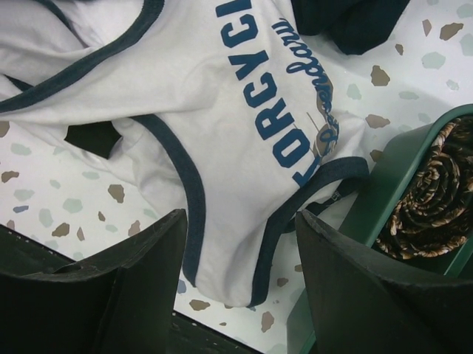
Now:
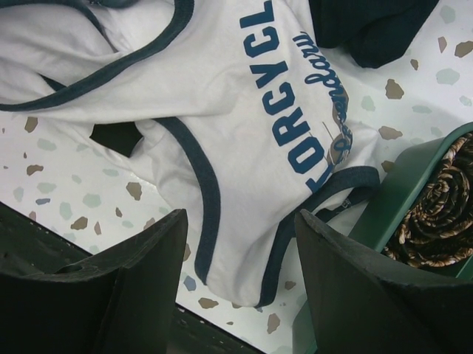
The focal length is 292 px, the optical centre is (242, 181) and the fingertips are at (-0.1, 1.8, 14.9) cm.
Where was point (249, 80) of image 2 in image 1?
[228, 72]
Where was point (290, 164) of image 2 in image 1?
[275, 158]
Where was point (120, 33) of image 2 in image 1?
[89, 27]
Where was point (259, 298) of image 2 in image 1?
[250, 297]
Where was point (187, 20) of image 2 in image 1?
[159, 10]
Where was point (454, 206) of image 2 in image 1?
[444, 194]
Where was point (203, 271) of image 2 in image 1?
[191, 273]
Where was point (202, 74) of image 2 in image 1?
[178, 68]
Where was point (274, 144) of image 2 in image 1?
[258, 138]
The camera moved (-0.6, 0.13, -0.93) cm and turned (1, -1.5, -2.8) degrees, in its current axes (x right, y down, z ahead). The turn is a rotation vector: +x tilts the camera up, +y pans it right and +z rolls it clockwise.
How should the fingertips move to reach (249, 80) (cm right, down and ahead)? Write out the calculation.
Match in image 1: (228, 72)
Lens distortion: small
Corrected for the turn = (228, 72) rotated by (-1, 1.5, 2.8) degrees = (241, 77)
Disparity in x = 241 - 249 = -8 px, too small to triangulate
Depth by eye: about 22.3 cm
Right of the camera = (x - centre x) * depth / focal length = (249 - 242) * 22.3 / 292 = 0.5 cm
Down from the camera = (y - centre y) * depth / focal length = (80 - 181) * 22.3 / 292 = -7.7 cm
From the fingertips = (right, down, depth) - fingertips = (0.5, -7.7, 22.3) - (-0.1, 1.8, 14.9) = (0.6, -9.5, 7.4) cm
Between the fingers? no
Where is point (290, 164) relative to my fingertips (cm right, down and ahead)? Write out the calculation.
Match in image 1: (275, 158)
Lens distortion: small
Corrected for the turn = (275, 158) rotated by (-1, 1.5, 2.8) degrees = (284, 165)
Disparity in x = 284 - 290 = -6 px, too small to triangulate
Depth by eye: about 21.8 cm
Right of the camera = (x - centre x) * depth / focal length = (290 - 242) * 21.8 / 292 = 3.6 cm
Down from the camera = (y - centre y) * depth / focal length = (164 - 181) * 21.8 / 292 = -1.3 cm
From the fingertips = (right, down, depth) - fingertips = (3.6, -1.3, 21.8) - (-0.1, 1.8, 14.9) = (3.7, -3.1, 6.9) cm
Between the fingers? no
